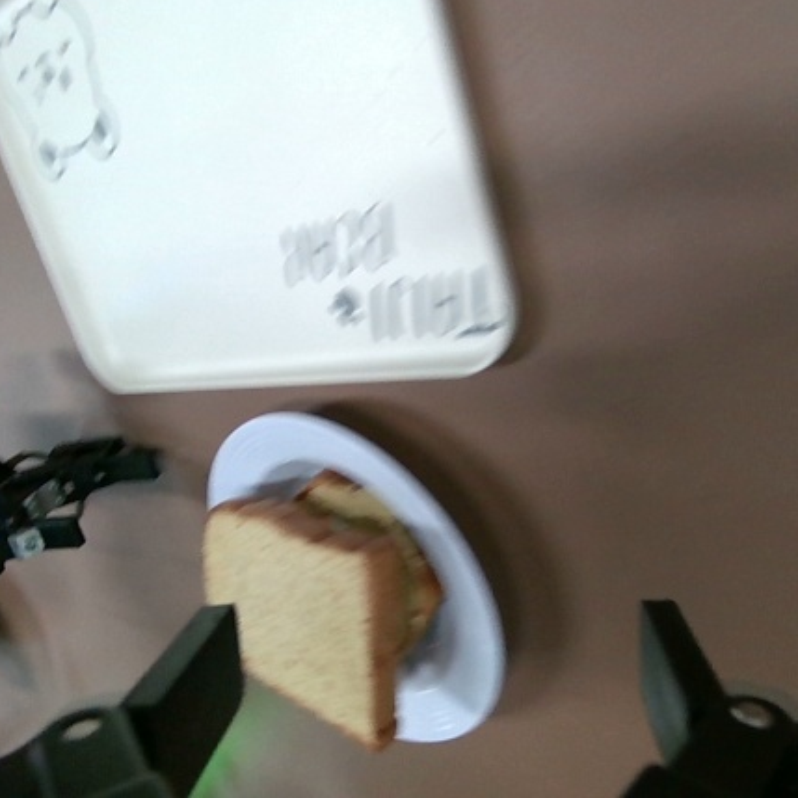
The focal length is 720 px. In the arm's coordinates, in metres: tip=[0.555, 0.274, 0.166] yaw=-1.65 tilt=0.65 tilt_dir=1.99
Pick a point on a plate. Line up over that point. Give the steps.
Plate: pixel (451, 678)
Spot straight below the gripper: (687, 363)
Gap right in the picture ≈ -0.104 m
Gap up in the picture ≈ -0.208 m
Picture right, in the arm's axes = (cos(yaw), sin(yaw)) = (cos(-1.65), sin(-1.65)) = (-0.079, -0.997)
Picture up, in the arm's axes = (-sin(yaw), cos(yaw)) = (0.997, -0.079)
Move = gap right × picture right + gap up × picture up = -0.104 × (-0.079, -0.997) + (-0.208) × (0.997, -0.079) = (-0.199, 0.120) m
Target = tip + move = (0.555, 0.274) + (-0.199, 0.120) = (0.356, 0.394) m
Distance to move = √((-0.199)² + 0.120²) = 0.232 m
Already lined up (within 0.02 m)? 0.232 ≥ 0.02, so no
